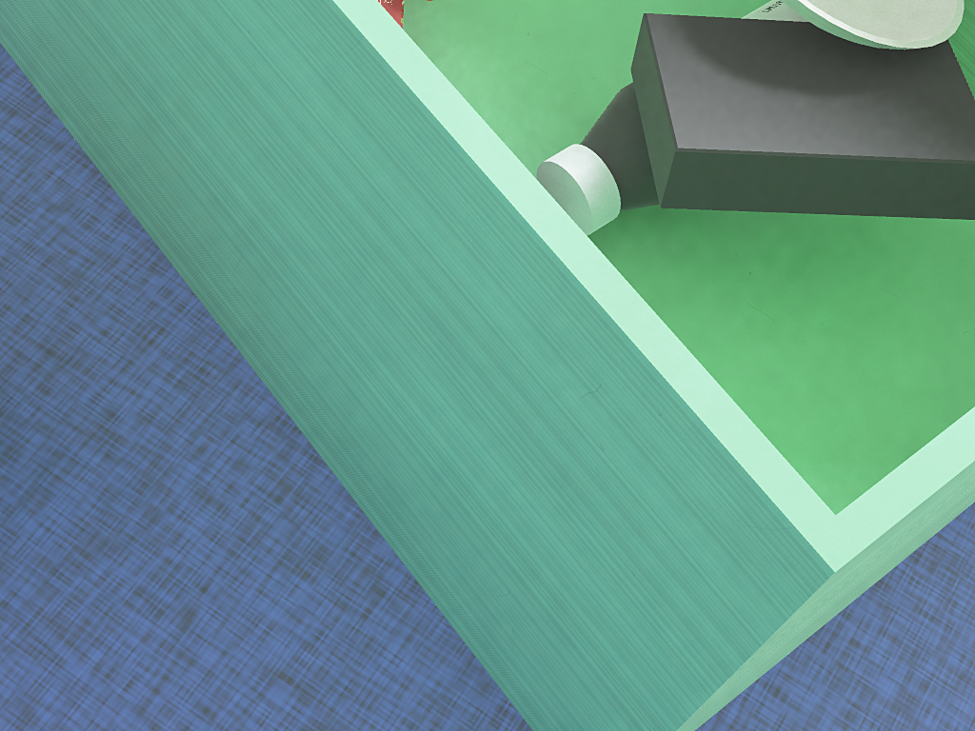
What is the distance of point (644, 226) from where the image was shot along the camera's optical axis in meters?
0.556

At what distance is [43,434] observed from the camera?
0.492m

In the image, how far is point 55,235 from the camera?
526mm

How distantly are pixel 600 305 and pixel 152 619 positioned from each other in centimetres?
24.1

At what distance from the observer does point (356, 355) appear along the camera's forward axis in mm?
416

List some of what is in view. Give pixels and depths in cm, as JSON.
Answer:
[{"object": "box", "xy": [802, 121], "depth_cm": 48.1}]

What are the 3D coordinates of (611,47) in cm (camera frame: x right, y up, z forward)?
(4.9, 12.4, 59.2)

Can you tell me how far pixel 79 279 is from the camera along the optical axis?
52.0 centimetres

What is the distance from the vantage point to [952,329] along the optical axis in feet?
1.813

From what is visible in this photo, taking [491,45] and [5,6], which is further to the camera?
[491,45]

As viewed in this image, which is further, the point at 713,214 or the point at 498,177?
the point at 713,214

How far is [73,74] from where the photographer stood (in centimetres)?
50.0

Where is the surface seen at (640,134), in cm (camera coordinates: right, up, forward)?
(5.3, 8.0, 52.3)

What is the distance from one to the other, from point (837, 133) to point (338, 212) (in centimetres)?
18.6

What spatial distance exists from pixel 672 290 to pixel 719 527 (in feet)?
0.850

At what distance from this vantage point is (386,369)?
40.3 cm

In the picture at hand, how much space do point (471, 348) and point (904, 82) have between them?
22.8 centimetres

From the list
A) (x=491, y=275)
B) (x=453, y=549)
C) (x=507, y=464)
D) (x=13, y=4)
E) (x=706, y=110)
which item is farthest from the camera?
(x=13, y=4)
